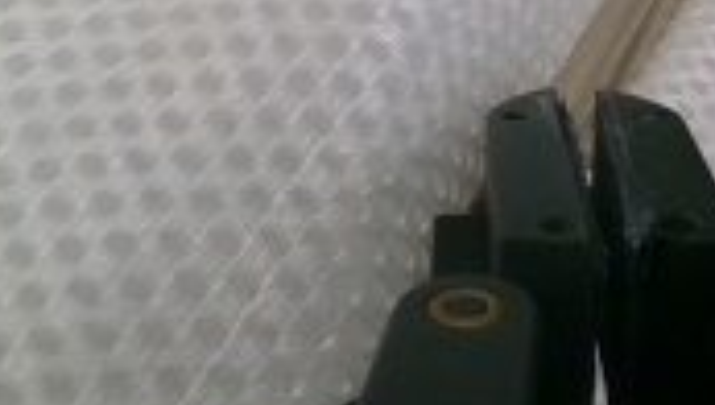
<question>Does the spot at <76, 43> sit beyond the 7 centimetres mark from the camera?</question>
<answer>Yes.</answer>
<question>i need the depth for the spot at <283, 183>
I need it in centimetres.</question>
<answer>11.4 centimetres from the camera.</answer>
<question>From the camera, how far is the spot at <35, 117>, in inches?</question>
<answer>The camera is 4.3 inches from the spot at <35, 117>.</answer>
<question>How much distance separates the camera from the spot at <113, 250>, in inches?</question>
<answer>Maybe 4.2 inches.</answer>
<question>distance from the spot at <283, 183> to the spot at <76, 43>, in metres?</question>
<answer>~0.029 metres</answer>
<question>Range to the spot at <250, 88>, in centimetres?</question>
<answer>Around 11.4 centimetres.</answer>
